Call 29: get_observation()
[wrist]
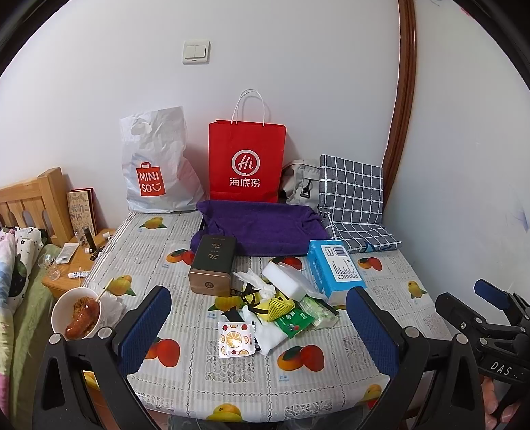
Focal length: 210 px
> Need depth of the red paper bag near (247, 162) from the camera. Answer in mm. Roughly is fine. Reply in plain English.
Close to 621 mm.
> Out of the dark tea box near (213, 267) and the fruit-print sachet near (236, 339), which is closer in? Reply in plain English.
That's the fruit-print sachet.
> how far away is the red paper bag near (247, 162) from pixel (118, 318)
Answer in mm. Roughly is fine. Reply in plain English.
Best guess: 534 mm.
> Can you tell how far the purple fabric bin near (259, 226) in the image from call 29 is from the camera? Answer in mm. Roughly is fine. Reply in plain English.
I'd say 608 mm.
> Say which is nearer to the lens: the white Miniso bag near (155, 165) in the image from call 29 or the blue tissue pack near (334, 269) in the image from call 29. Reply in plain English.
Closer: the blue tissue pack
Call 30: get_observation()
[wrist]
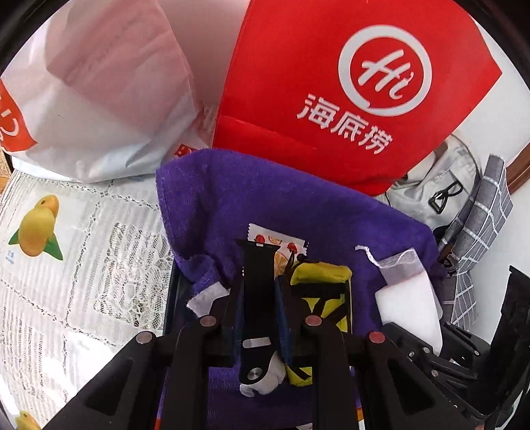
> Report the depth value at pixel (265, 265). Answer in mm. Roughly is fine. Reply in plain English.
The depth is 121 mm.
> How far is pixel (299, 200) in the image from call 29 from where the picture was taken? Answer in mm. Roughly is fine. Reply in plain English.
It's about 697 mm away.
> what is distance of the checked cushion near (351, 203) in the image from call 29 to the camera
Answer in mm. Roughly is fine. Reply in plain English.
That's 651 mm.
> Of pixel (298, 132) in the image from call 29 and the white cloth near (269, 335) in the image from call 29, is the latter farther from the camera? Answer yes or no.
No
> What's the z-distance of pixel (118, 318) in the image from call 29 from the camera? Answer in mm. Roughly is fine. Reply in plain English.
About 284 mm.
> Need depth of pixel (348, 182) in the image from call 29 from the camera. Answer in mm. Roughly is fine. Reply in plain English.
About 642 mm.
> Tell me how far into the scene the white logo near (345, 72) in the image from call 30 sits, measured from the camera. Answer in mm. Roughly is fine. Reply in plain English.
Somewhere near 123 mm.
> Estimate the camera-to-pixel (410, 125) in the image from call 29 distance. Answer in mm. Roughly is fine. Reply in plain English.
Depth: 653 mm.
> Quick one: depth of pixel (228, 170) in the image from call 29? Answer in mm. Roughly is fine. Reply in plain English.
629 mm or so.
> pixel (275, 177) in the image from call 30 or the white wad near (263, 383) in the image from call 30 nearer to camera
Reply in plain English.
The white wad near (263, 383) in the image from call 30, by the look of it.
